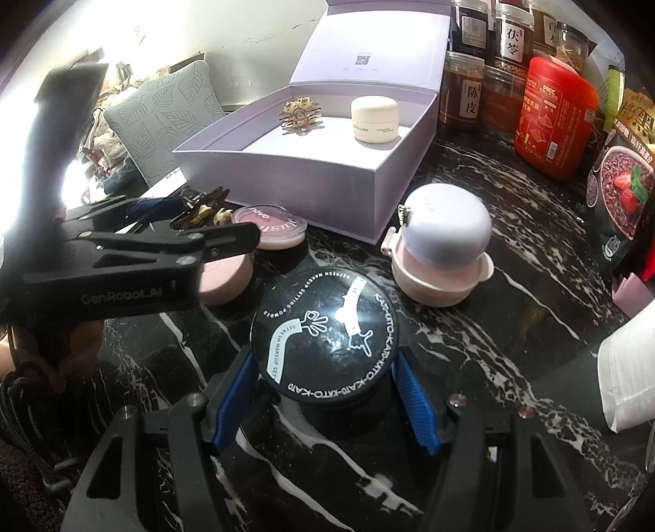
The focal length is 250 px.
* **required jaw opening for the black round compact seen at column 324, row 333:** 6.6 cm
